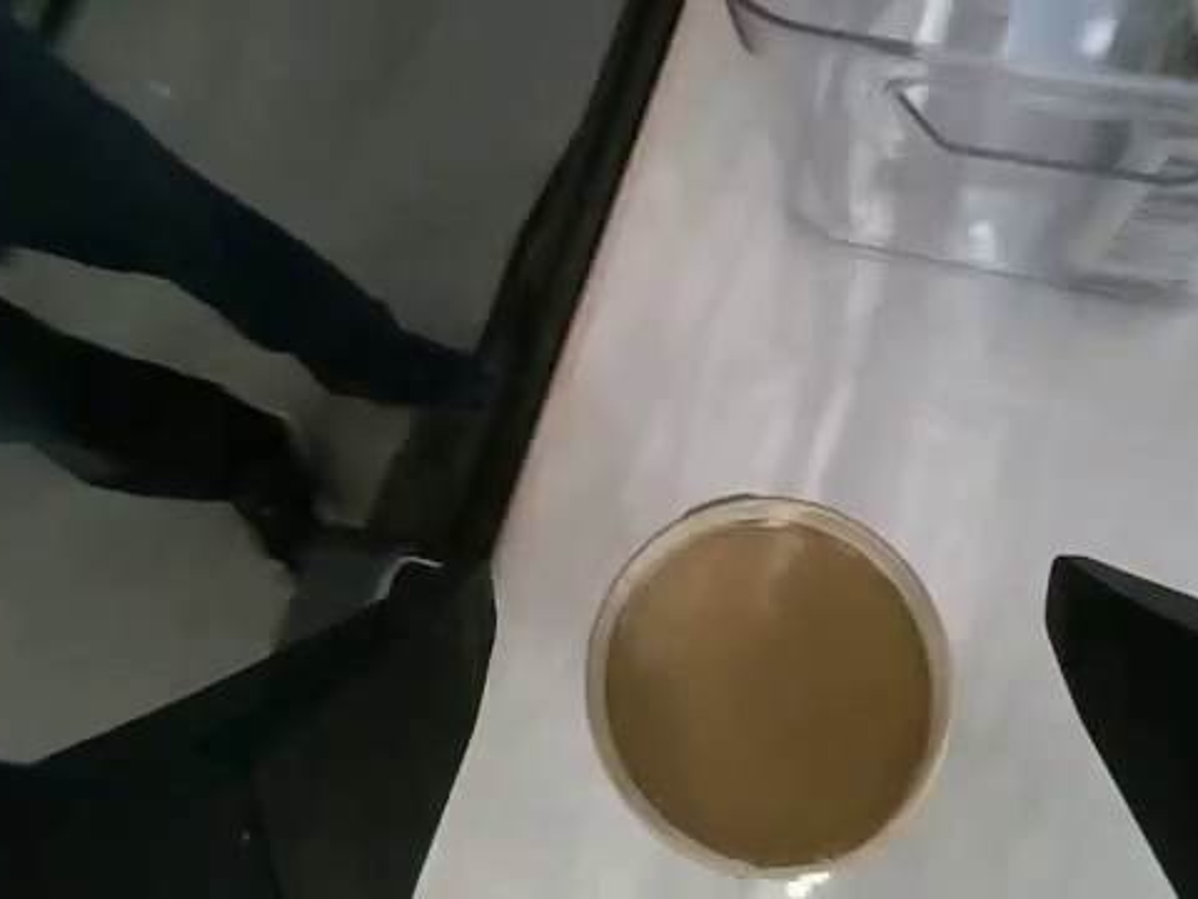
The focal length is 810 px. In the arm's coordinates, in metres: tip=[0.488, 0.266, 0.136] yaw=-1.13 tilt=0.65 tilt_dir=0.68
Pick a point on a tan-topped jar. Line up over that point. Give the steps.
Tan-topped jar: at (762, 680)
Where the gripper would land: (785, 603)
Error right in the image: about -0.005 m
Error up in the image: about -0.012 m
Image right, in the arm's axes = (cos(yaw), sin(yaw)) = (cos(-1.13), sin(-1.13)) = (0.427, -0.904)
Image up, in the arm's axes = (-sin(yaw), cos(yaw)) = (0.904, 0.427)
Move = error right * image right + error up * image up = -0.005 * (0.427, -0.904) + (-0.012) * (0.904, 0.427) = (-0.013, -0.001) m
Target = tip + move = (0.488, 0.266) + (-0.013, -0.001) = (0.475, 0.265) m
Distance to move = sqrt((-0.013)^2 + (-0.001)^2) = 0.013 m
Lined up before moving (within 0.02 m)? 0.013 < 0.02, so yes
